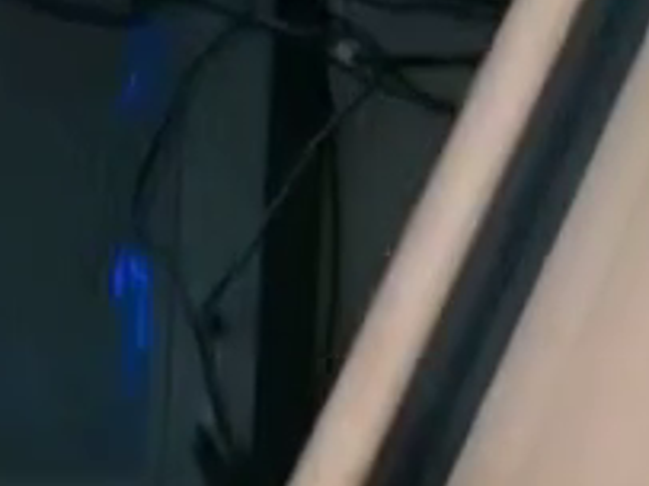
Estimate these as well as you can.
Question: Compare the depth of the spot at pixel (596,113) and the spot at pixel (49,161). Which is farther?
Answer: the spot at pixel (49,161)

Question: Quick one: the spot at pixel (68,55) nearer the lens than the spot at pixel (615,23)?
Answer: nope

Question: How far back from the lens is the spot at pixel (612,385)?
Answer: about 10.9 inches

